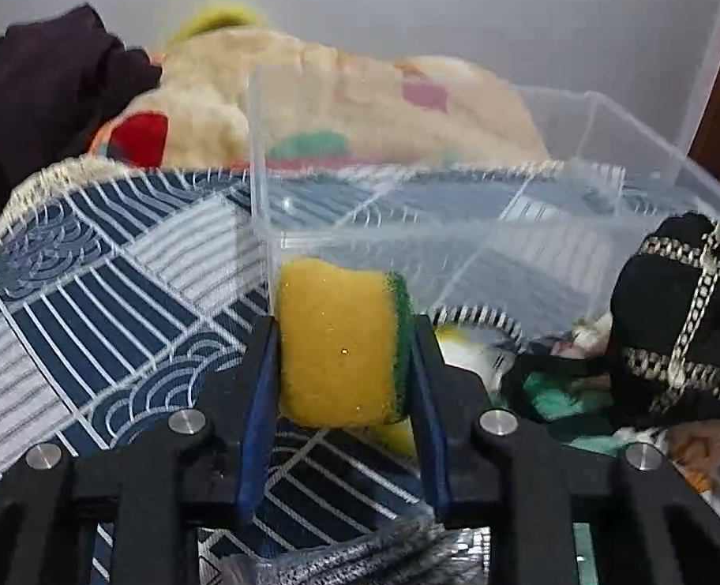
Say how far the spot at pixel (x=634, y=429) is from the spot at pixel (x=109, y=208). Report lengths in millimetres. Approximately 293 millimetres
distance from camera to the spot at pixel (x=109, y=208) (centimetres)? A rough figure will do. Approximately 27 centimetres
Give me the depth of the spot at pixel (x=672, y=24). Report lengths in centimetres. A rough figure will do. Approximately 156 centimetres
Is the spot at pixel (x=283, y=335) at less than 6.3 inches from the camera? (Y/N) Y
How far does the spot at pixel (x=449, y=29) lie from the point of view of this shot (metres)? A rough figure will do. Approximately 1.45 metres
